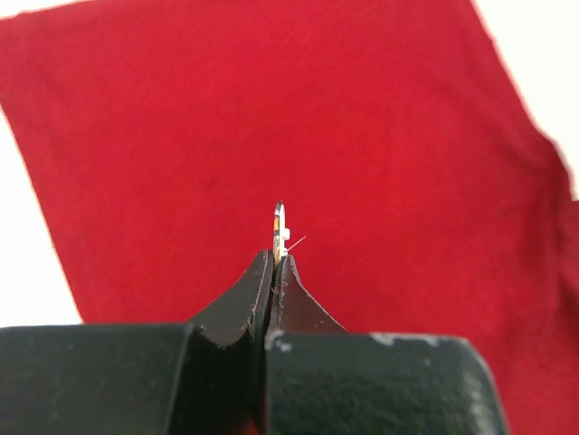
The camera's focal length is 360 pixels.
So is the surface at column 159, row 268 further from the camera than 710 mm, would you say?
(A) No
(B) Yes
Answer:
(A)
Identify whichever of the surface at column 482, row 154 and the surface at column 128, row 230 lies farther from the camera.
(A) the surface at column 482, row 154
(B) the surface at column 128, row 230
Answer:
(A)
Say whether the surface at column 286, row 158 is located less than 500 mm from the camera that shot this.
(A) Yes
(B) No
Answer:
(A)
